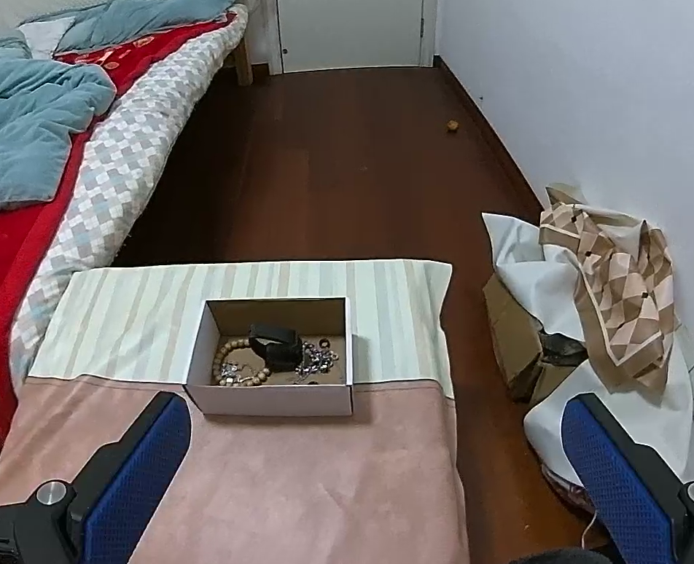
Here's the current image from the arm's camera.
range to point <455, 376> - 101 cm
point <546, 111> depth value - 117 cm
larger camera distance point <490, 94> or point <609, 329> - Point <490, 94>
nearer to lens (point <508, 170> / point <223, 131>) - Point <508, 170>
